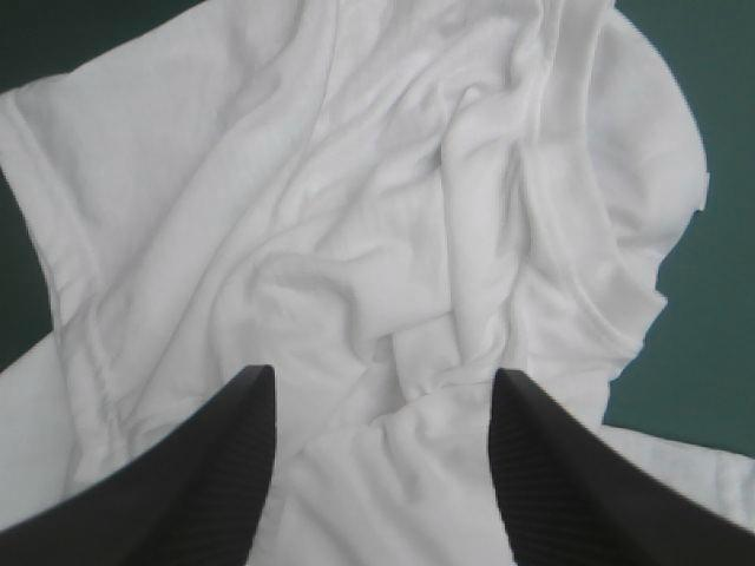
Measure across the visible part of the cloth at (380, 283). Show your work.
Actual size ≈ 23.9 cm
Edge pixels: (47, 283), (654, 283)
Apparent size = 654 - 47 = 607 px
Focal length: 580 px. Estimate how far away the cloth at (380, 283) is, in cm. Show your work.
Distance = focal length * actual size / apparent size = 580 * 23.9 / 607 = 22.8 cm
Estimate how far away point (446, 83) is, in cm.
24.3
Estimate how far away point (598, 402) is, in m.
0.224
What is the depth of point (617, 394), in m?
0.227
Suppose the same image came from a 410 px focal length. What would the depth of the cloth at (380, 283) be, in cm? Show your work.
Distance = focal length * actual size / apparent size = 410 * 23.9 / 607 = 16.1 cm
